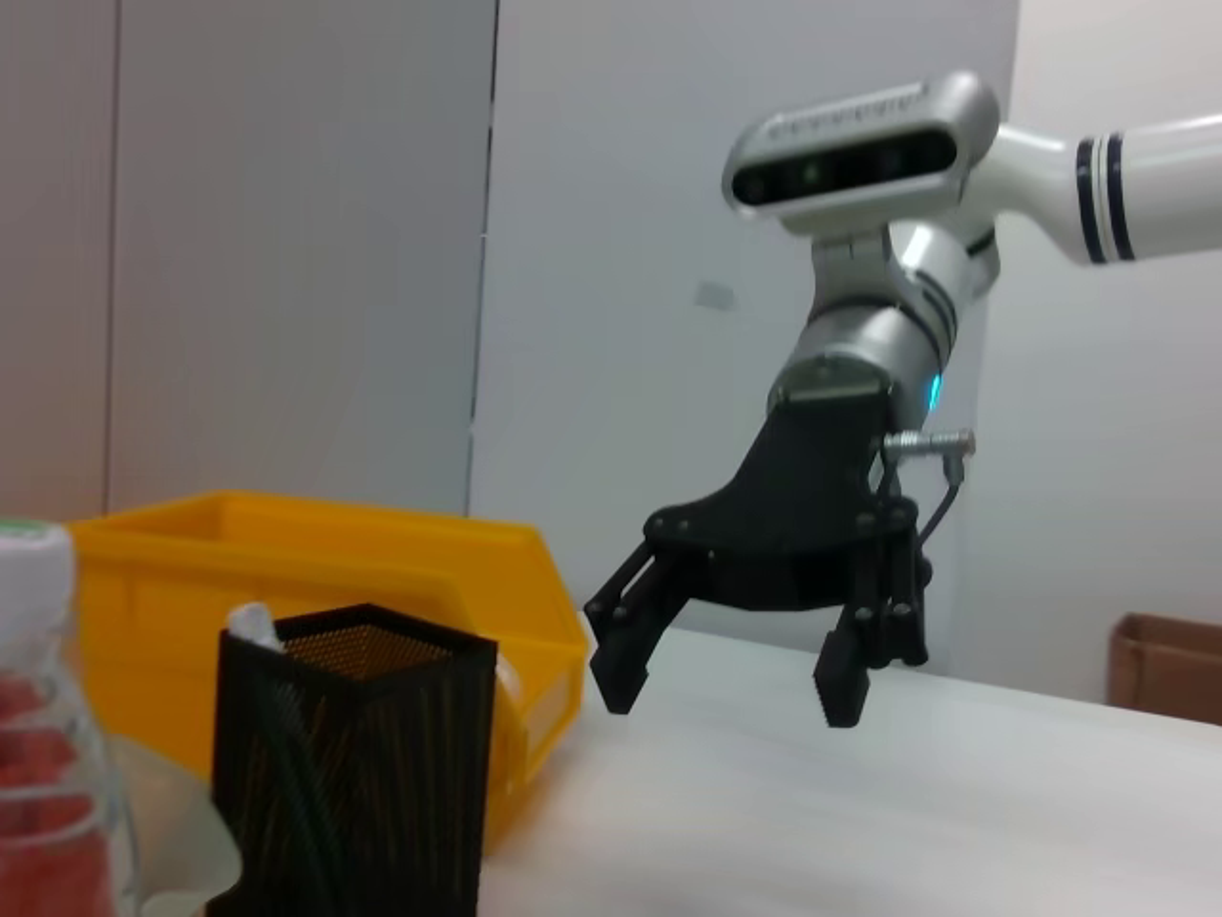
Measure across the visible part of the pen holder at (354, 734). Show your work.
Real span ≈ 9.5 cm
Edges: (215, 759), (488, 766)
Span in the image = sqrt((488 - 215)^2 + (766 - 759)^2) = 273 px
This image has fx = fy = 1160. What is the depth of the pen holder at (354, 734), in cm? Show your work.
Depth = focal length * real span / span in the image = 1160 * 9.5 / 273 = 40.4 cm
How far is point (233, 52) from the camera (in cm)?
66.1
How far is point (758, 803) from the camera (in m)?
0.580
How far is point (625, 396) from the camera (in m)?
0.940
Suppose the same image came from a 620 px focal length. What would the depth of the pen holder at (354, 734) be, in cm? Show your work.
Depth = focal length * real span / span in the image = 620 * 9.5 / 273 = 21.6 cm
